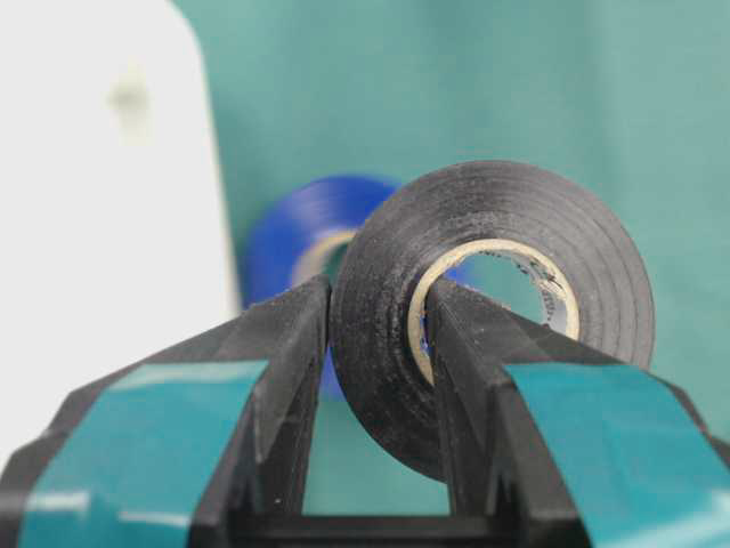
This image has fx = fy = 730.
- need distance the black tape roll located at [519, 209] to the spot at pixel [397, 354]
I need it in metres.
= 0.036
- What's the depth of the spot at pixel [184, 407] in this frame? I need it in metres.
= 0.090
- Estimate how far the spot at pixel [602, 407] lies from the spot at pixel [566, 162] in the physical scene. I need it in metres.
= 0.181
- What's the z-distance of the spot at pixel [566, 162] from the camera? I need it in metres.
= 0.255
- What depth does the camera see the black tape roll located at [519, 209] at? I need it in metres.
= 0.139
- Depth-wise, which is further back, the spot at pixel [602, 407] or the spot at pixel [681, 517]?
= spot at pixel [602, 407]
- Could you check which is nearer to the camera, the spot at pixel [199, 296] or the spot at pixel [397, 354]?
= spot at pixel [397, 354]
